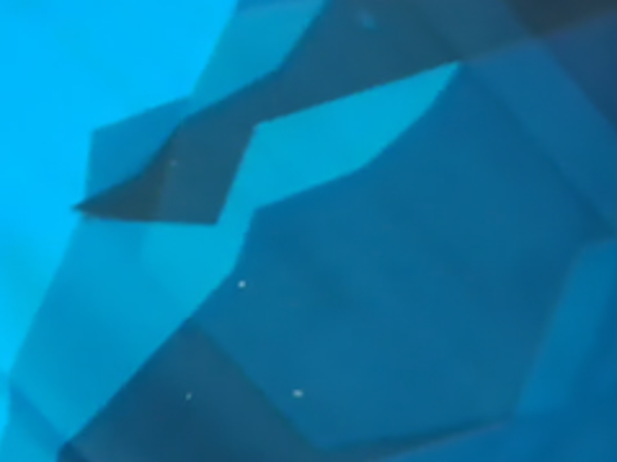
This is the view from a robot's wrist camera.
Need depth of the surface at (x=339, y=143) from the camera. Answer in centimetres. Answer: 44.3
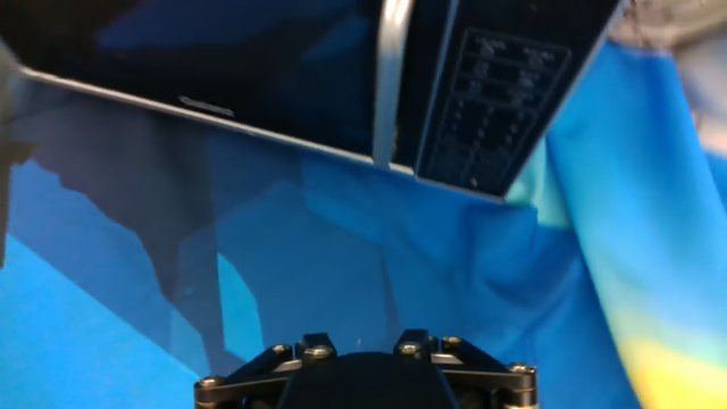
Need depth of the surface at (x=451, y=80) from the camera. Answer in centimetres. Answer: 31.5
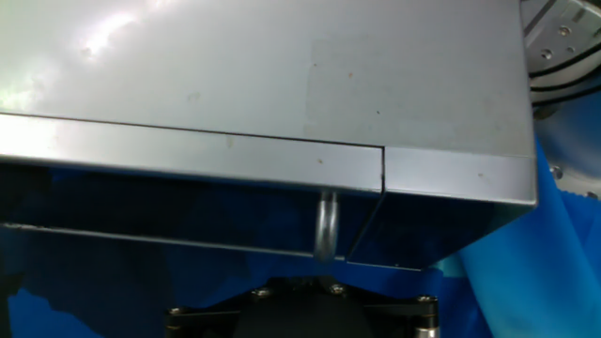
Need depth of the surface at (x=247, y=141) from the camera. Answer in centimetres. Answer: 21.6
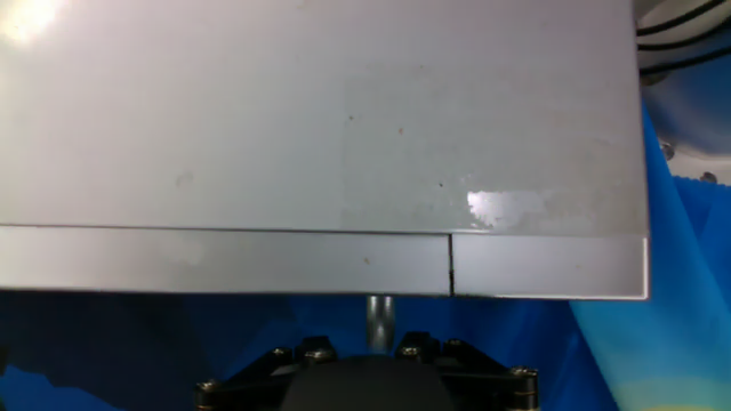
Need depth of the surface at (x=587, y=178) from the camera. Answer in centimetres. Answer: 20.8
